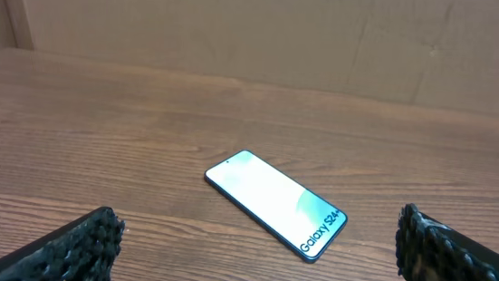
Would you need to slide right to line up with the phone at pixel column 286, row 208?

Yes.

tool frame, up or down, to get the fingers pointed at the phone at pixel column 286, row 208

Move down.

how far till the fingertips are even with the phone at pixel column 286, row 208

17.0 centimeters in the pointing direction.

